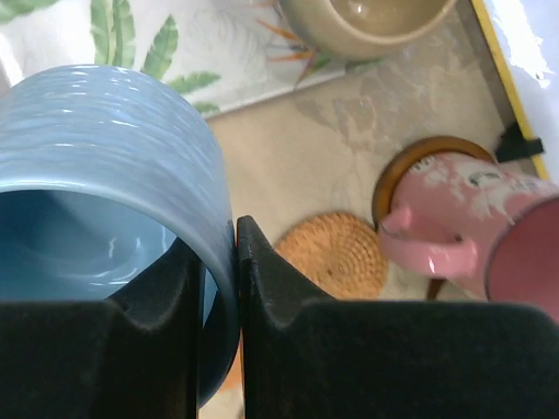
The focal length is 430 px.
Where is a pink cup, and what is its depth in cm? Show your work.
Position in the image: (469, 223)
Opposite edges: (468, 290), (506, 172)
Size in the image = √((506 − 468)² + (290 − 172)²) = 124 px
Actual size ≈ 7.9 cm
Distance = focal length × actual size ÷ size in the image = 430 × 7.9 ÷ 124 = 27.4 cm
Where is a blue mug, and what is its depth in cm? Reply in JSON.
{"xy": [91, 166], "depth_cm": 9.3}
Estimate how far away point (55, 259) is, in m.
0.163
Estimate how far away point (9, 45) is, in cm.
28.8
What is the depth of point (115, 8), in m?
0.289
